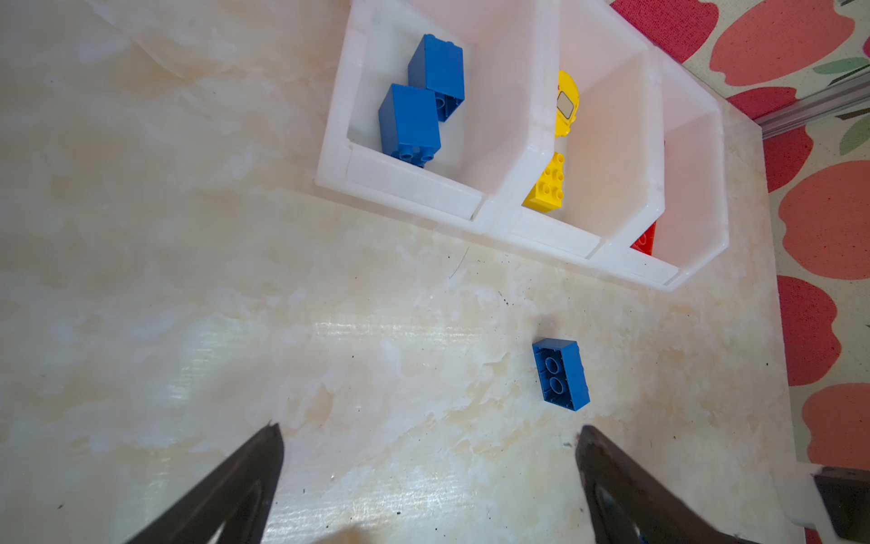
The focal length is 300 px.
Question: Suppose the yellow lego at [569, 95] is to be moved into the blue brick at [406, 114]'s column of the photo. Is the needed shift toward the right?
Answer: no

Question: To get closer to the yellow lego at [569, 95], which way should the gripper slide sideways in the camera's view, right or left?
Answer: right

